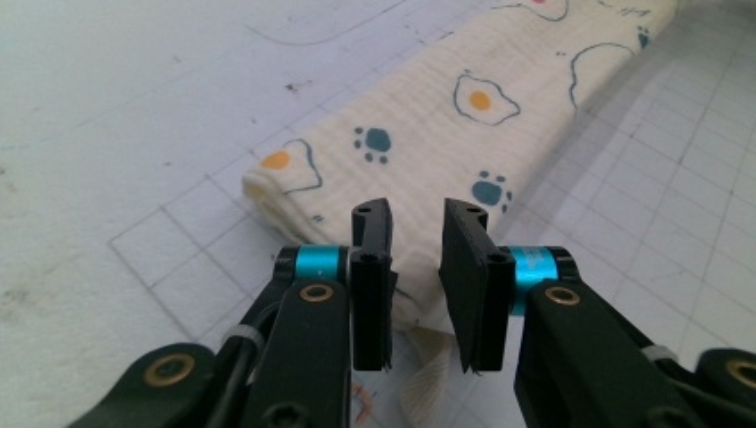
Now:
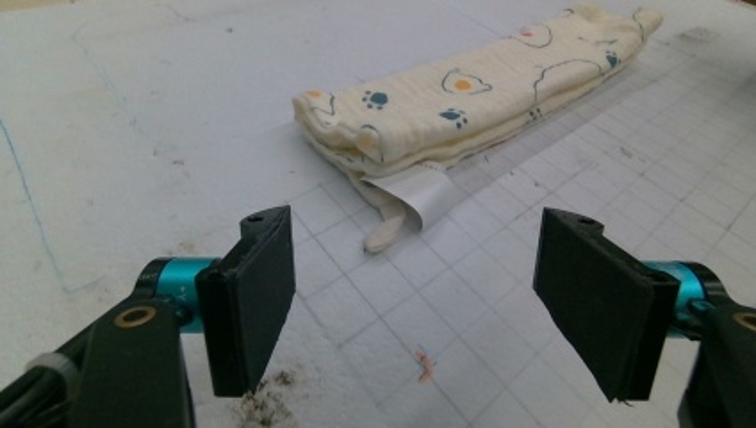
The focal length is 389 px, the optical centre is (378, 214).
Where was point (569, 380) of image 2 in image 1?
hidden
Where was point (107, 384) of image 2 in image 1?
on the gripper
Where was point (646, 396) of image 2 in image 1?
on the gripper
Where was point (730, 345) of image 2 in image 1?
on the gripper
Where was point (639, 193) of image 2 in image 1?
[587, 133]
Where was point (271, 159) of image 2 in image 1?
[138, 149]
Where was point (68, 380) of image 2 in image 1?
on the gripper
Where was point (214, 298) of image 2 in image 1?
on the gripper
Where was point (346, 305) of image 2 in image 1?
hidden
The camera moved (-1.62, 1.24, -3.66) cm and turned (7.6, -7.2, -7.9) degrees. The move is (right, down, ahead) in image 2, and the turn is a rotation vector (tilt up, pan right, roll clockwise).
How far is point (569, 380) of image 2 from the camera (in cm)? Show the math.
Same point in image 1: hidden, so can't triangulate
Depth ≈ 14.2 cm
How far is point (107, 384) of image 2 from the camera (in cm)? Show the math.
Same point in image 1: it moves with the camera, so can't triangulate
Depth ≈ 5.0 cm
